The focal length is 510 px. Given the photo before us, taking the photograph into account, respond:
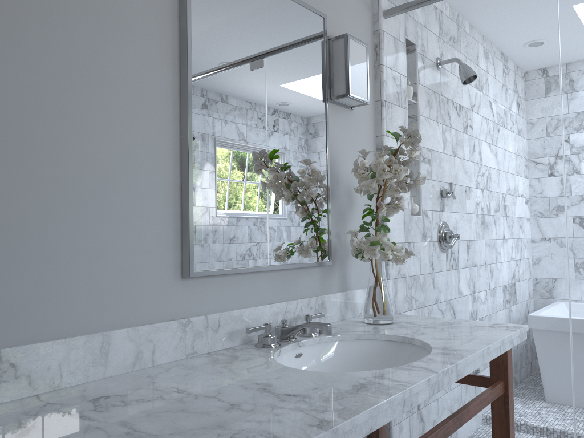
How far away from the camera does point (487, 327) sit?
1.79 m

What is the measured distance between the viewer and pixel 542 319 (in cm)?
483

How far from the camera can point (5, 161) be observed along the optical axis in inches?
42.2

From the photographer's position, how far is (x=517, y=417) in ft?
14.7

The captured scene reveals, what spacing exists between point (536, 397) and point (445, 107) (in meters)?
3.21

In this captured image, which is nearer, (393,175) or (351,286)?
(393,175)

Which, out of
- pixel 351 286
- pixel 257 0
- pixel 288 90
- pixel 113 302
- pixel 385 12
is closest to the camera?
pixel 113 302

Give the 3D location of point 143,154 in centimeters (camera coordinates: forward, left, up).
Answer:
(134, 39, 17)

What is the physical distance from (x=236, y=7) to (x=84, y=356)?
1.12 meters

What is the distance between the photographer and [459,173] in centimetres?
555

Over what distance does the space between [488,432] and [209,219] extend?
410 cm

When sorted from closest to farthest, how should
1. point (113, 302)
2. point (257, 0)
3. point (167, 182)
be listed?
point (113, 302) → point (167, 182) → point (257, 0)

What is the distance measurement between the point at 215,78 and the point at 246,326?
0.76 meters

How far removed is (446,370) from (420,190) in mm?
4296

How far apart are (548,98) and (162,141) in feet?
20.6

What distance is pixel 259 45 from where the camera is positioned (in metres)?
1.67

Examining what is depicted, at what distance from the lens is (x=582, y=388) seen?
14.6 feet

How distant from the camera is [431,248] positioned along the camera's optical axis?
16.6ft

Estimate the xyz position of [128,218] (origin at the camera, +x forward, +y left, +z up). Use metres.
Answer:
(1.29, 0.42, 0.00)

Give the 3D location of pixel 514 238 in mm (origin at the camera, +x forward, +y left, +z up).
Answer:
(5655, -2484, -220)

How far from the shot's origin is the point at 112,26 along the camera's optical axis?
4.21 feet

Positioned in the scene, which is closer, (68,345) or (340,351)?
(68,345)

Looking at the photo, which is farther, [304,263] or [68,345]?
[304,263]
